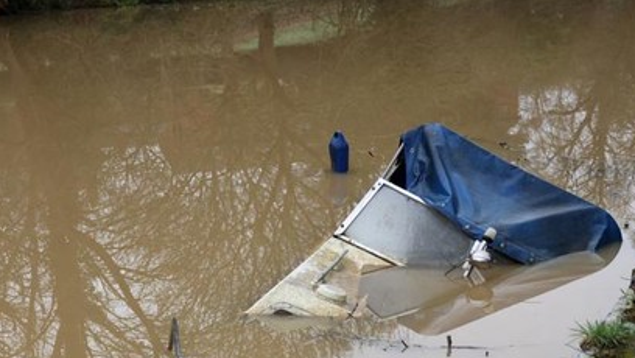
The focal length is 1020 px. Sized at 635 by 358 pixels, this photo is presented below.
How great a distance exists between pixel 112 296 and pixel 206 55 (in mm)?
12188

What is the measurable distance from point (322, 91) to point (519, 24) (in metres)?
10.8

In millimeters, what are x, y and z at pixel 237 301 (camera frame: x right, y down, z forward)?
(-610, 929, 7756)

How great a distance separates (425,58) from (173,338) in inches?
564

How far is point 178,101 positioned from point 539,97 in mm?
5630

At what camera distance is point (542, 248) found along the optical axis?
8.70 metres

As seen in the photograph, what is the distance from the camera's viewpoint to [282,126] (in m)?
13.7

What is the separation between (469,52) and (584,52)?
2.39 metres

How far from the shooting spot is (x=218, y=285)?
318 inches

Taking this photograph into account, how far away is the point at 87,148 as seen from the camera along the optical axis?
1234 centimetres

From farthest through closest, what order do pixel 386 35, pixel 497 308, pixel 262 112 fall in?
pixel 386 35, pixel 262 112, pixel 497 308

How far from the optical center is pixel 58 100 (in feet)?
49.5

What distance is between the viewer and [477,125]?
46.0ft

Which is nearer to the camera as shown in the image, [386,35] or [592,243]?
[592,243]

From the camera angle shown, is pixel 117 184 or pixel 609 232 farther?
pixel 117 184

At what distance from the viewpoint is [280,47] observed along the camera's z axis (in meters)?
20.8

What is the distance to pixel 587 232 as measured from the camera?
887 cm

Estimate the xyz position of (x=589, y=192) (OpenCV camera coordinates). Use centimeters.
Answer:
(279, 14, 1097)

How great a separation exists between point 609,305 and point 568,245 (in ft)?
3.39

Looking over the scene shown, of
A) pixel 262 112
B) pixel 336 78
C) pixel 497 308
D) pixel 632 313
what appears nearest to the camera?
pixel 632 313

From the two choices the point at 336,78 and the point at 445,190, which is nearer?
the point at 445,190

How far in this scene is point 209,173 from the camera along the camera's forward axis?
1143 centimetres

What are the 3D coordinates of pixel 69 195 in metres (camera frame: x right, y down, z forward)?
(-2.58, 0.17, 10.46)
